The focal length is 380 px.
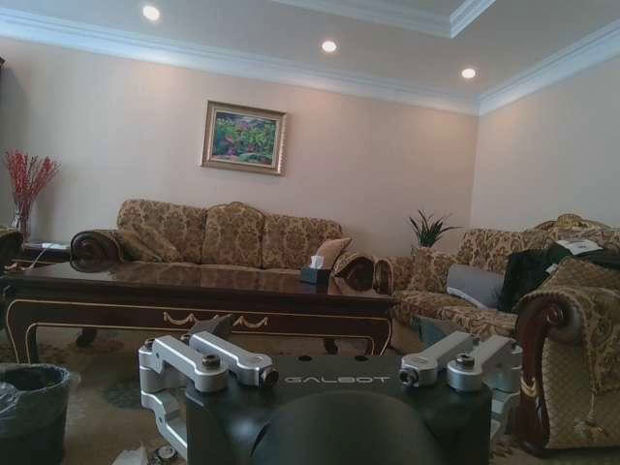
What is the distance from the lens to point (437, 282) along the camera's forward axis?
2610 mm

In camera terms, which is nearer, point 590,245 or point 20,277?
point 20,277

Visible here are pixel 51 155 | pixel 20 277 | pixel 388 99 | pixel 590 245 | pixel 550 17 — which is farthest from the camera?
pixel 388 99

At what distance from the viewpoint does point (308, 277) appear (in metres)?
2.076

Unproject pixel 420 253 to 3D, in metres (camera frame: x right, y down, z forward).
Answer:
(0.834, 0.128, 2.731)

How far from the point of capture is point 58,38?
3.369 m

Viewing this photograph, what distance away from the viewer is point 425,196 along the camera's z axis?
4113 mm

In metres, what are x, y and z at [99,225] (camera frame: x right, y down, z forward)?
(-1.844, -0.093, 3.368)

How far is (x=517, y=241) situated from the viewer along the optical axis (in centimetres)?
246.1

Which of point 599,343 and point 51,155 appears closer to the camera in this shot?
point 599,343

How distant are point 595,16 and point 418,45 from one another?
48.90 inches

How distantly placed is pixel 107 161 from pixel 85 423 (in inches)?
106.60

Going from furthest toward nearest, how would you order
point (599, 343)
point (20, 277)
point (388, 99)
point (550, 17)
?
point (388, 99), point (550, 17), point (20, 277), point (599, 343)

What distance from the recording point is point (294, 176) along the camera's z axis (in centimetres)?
382.8

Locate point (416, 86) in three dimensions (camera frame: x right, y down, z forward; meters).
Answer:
(1.193, -1.607, 4.059)

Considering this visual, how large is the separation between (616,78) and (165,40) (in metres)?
3.729

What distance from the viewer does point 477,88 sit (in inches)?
157.11

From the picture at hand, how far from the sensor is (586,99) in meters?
2.945

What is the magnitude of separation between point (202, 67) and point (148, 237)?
1.829m

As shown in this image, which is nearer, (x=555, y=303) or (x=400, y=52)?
(x=555, y=303)

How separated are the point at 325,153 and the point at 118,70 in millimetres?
2107

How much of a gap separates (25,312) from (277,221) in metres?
2.238

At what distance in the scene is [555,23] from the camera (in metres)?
2.805
